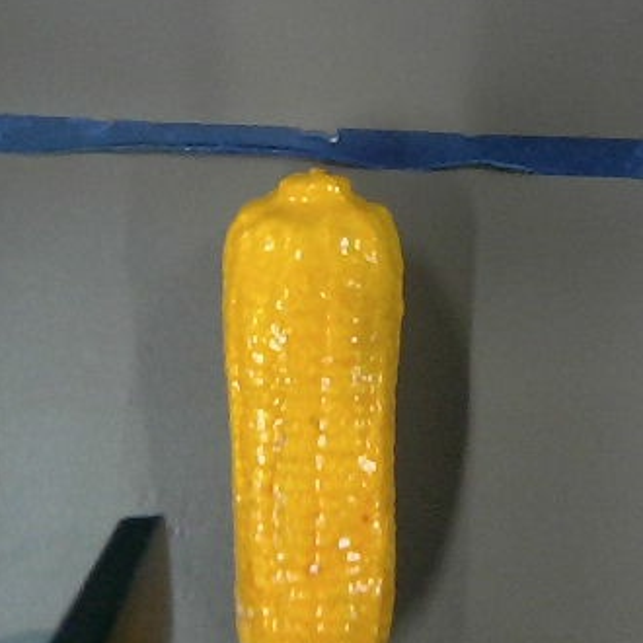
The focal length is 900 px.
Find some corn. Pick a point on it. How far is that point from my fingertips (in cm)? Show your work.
Where the fingertips would meet: pixel (439, 539), depth ≈ 16.0 cm
Corn: pixel (312, 254), depth ≈ 19.5 cm
Forward = object depth − fingertip depth = 19.5 − 16.0 = 3.5 cm
Right of the fingertips ≈ -2.5 cm
Down from the fingertips ≈ -4.8 cm
Total distance = √(forward² + right² + down²) = √(3.5² + (-2.5)² + (-4.8)²) = 6.4 cm
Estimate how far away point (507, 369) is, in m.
0.231
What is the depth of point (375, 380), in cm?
19.7
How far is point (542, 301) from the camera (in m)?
0.230
